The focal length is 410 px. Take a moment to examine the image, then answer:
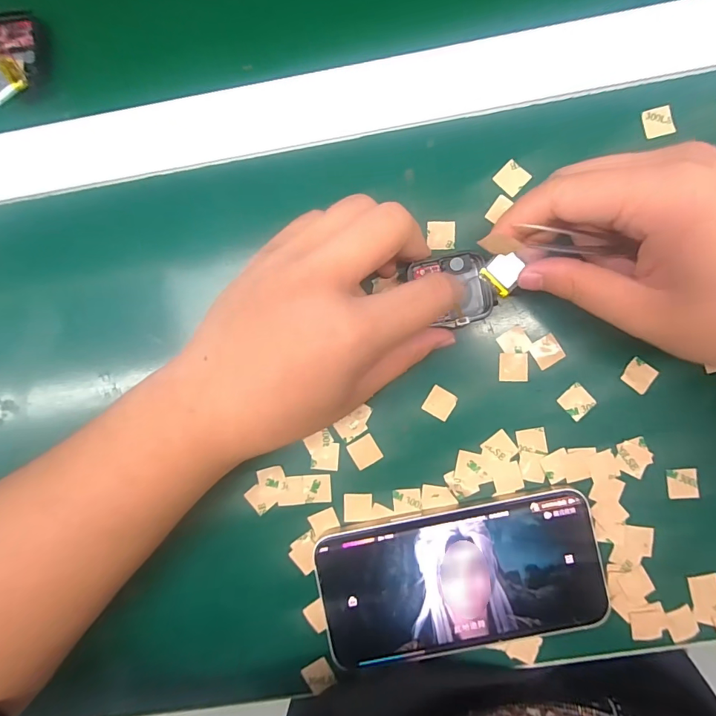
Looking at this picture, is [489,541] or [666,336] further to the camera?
[489,541]

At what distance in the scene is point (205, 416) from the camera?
0.591ft

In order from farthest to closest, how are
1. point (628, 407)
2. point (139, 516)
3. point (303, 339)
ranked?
1. point (628, 407)
2. point (139, 516)
3. point (303, 339)

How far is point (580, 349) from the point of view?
214mm

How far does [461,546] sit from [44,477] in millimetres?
198

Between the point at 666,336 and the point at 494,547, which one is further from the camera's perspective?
the point at 494,547

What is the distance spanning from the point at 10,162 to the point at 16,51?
2.920 feet

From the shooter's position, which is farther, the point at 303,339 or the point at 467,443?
the point at 467,443

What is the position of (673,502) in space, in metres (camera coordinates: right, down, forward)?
(0.167, 0.076, 0.211)

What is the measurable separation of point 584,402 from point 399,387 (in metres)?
0.099

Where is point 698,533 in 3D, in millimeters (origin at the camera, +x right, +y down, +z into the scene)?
(180, 92, 211)

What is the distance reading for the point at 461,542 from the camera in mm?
220

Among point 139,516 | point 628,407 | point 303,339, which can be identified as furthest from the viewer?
point 628,407

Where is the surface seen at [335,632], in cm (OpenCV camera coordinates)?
(-1.0, 14.3, 22.7)

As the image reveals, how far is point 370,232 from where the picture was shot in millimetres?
161

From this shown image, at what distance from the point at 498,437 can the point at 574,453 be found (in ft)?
0.134

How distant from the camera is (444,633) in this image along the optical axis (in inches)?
8.66

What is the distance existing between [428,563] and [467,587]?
0.024 meters

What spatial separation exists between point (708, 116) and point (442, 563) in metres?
0.276

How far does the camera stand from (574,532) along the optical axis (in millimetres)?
211

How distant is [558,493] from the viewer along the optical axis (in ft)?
0.696

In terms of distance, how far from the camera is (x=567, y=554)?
0.212 meters

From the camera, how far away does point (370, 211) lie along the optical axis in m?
0.165
